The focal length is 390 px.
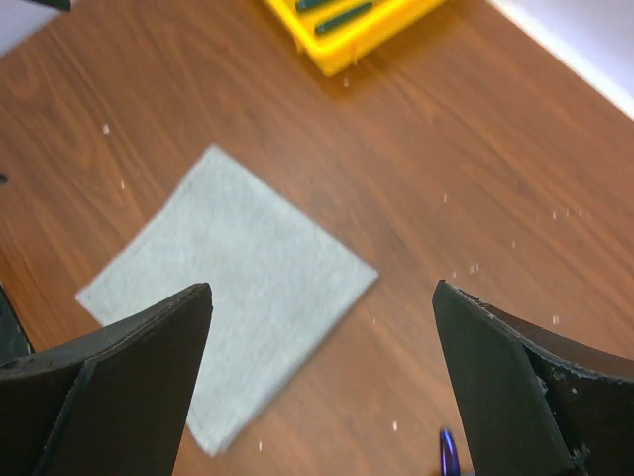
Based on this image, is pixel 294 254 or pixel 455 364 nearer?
pixel 455 364

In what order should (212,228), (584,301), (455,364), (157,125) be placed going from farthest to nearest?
1. (157,125)
2. (212,228)
3. (584,301)
4. (455,364)

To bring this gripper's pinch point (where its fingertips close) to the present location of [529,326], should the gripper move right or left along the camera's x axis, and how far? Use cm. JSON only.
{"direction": "right", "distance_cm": 5.3}

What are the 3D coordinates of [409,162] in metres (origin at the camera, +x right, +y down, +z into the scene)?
(0.099, -0.095, 0.454)

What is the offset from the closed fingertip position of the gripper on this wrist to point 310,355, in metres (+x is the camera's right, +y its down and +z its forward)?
(-0.014, 0.101, 0.267)

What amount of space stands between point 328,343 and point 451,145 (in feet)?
0.874

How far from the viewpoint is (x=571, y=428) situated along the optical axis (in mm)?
67

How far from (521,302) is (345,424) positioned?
221 mm

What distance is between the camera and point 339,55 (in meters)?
0.461

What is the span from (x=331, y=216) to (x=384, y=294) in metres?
0.107

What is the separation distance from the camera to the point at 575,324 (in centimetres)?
39.1

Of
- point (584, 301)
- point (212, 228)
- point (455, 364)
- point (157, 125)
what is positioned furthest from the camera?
point (157, 125)

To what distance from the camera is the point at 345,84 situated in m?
0.490

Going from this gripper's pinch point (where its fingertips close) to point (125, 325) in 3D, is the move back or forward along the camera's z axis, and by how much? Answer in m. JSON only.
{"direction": "back", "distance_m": 0.050}

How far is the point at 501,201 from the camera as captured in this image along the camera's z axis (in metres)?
0.430

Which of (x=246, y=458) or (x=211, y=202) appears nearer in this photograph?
(x=246, y=458)

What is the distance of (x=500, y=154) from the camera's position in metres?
0.443

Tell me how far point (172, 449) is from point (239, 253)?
1.135ft

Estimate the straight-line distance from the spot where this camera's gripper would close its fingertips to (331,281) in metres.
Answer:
0.283

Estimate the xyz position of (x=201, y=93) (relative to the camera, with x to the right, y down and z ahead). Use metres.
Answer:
(-0.163, -0.199, 0.513)

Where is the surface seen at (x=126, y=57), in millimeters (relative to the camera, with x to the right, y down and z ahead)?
(-280, -264, 544)

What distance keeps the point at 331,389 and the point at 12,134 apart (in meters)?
0.552

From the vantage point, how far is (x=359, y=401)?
0.400 metres

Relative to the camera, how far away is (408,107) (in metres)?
0.471

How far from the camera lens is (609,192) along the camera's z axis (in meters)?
0.418

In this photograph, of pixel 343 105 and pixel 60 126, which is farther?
pixel 60 126

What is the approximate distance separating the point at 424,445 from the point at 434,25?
49.5 cm
